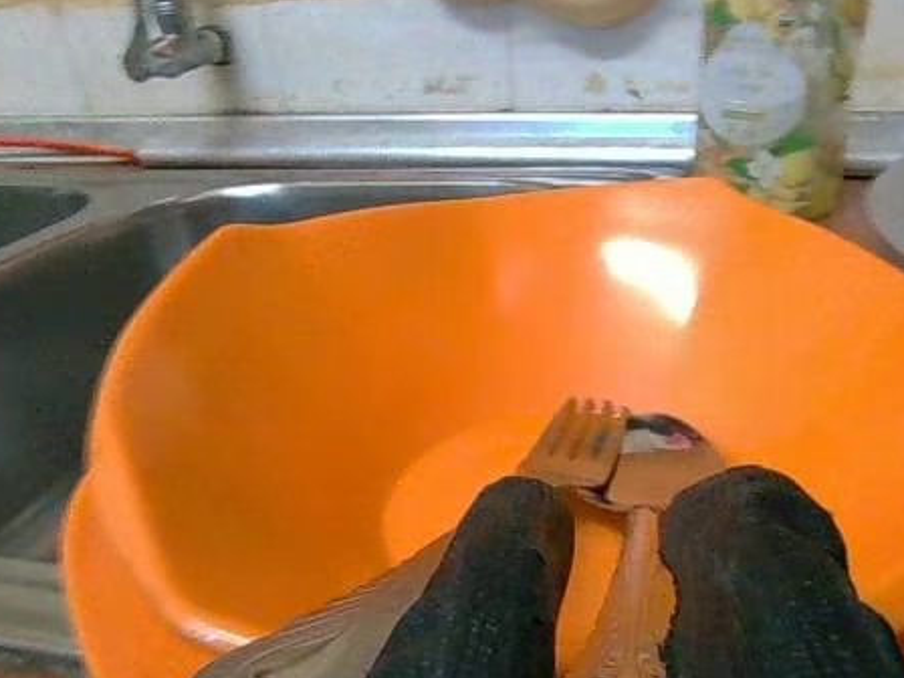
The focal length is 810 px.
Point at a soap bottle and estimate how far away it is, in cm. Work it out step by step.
Location: (783, 27)
Endpoints: (704, 67), (847, 88)
Size in pixels = √((847 − 704)² + (88 − 67)²) = 145 px
Real size ≈ 7.5 cm
Distance = focal length × real size / size in pixels = 810 × 7.5 / 145 = 41.9 cm
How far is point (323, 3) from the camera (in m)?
0.583
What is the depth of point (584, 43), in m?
0.550
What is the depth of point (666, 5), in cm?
52.4
